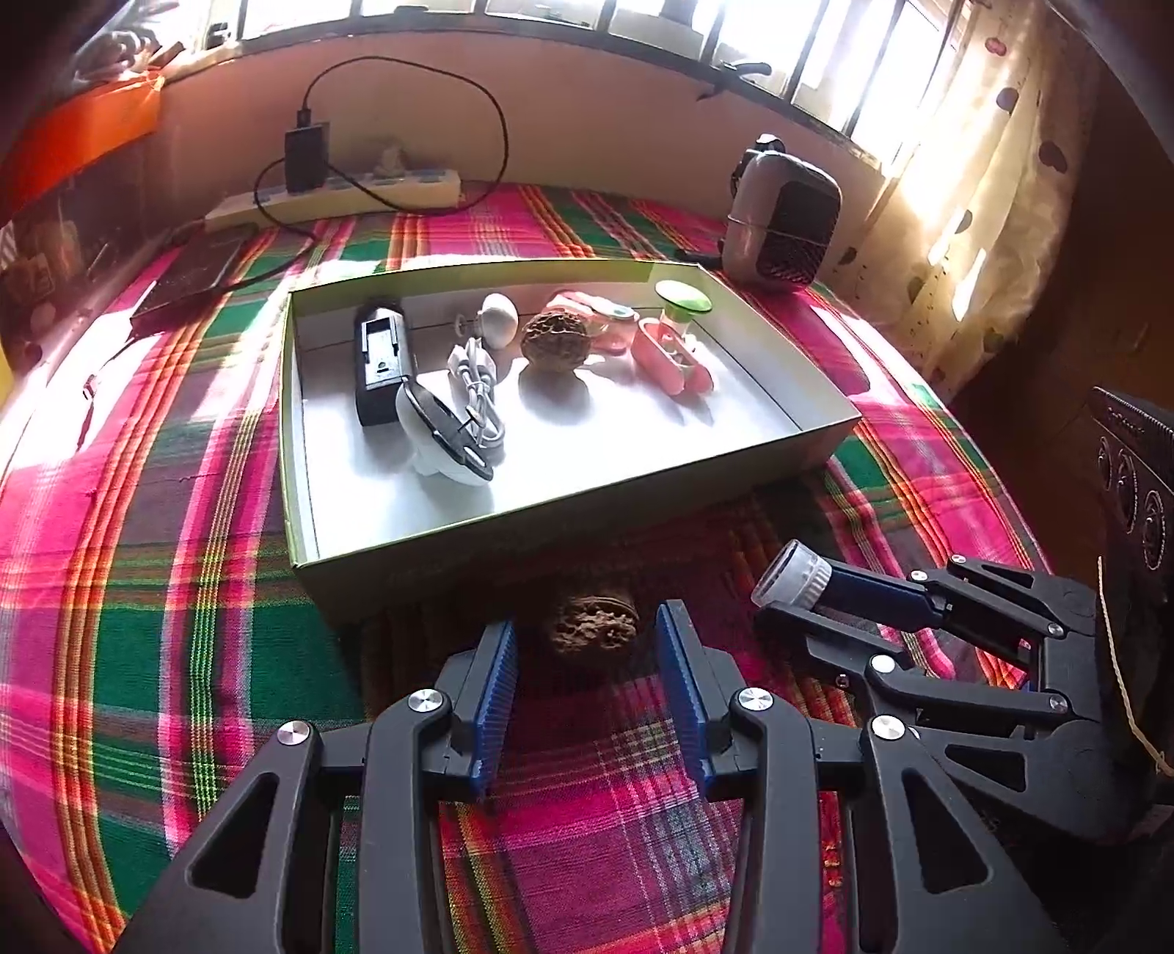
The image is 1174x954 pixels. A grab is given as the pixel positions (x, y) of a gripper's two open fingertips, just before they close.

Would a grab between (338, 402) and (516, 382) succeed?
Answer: Yes

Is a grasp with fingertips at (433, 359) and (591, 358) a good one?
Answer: No

